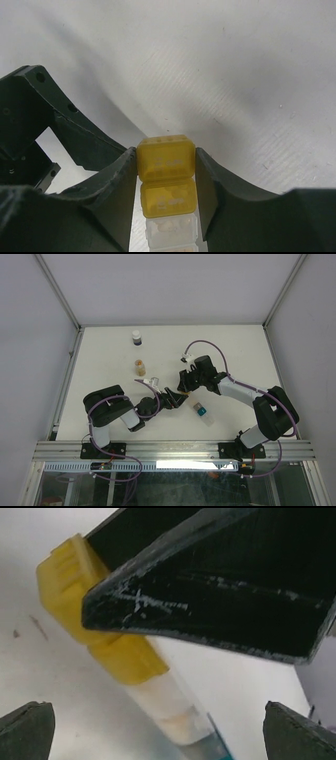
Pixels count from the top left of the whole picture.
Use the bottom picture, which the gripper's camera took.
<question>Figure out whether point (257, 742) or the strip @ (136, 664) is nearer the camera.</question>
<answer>the strip @ (136, 664)</answer>
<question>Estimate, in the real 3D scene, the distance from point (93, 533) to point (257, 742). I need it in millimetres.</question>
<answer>308 millimetres</answer>
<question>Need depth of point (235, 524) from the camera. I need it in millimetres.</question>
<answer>115 millimetres</answer>
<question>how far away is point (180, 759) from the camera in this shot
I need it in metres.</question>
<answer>0.267 metres</answer>
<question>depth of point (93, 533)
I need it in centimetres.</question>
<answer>16.0 centimetres</answer>
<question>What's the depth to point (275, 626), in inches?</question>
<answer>5.2 inches</answer>
